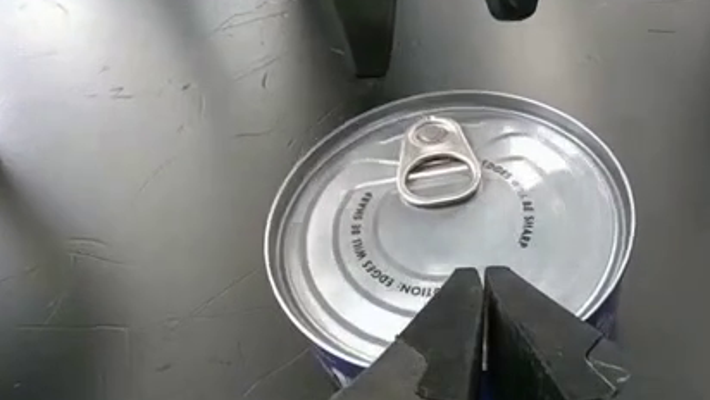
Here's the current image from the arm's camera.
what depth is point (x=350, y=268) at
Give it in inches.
5.1 inches

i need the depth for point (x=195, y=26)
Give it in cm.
31.8 centimetres

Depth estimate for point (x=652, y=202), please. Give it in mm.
154 millimetres

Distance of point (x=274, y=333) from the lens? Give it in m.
0.158 metres

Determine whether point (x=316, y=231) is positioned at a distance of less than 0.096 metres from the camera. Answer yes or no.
No

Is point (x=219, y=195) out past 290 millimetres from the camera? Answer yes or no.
No

